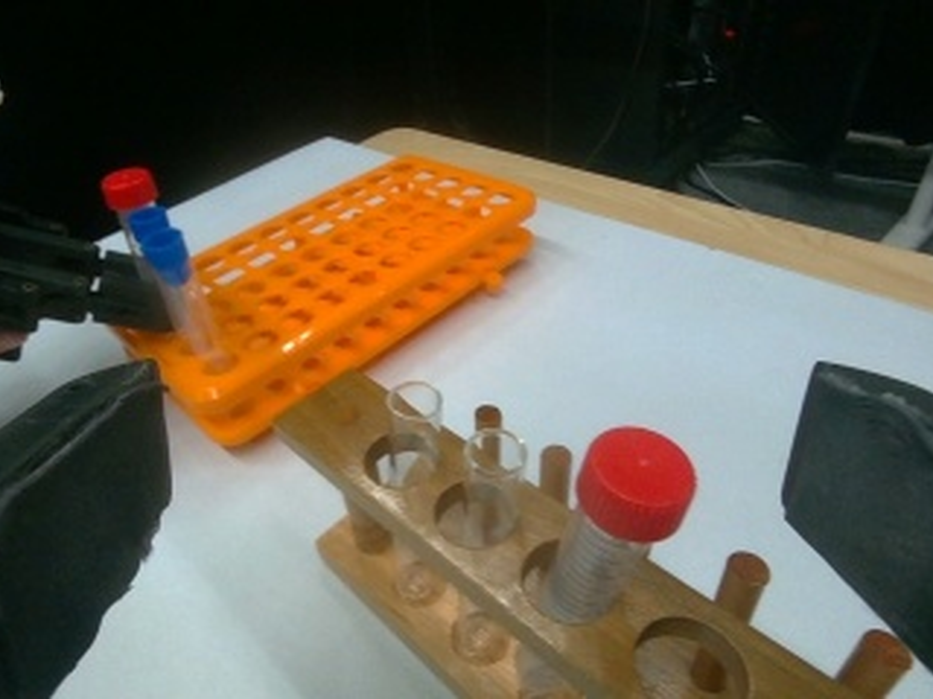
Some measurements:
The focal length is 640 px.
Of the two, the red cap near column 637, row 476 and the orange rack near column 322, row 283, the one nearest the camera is the red cap.
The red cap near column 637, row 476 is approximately 19 mm in width.
